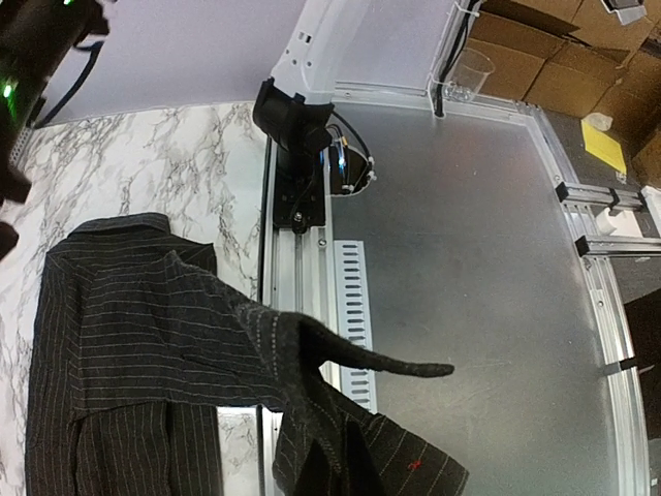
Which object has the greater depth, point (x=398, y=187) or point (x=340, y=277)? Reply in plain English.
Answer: The more distant is point (x=398, y=187).
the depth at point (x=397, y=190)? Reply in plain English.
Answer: 496 mm, roughly.
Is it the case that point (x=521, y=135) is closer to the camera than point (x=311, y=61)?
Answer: no
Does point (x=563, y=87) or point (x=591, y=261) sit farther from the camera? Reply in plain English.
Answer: Point (x=563, y=87), I'd say.
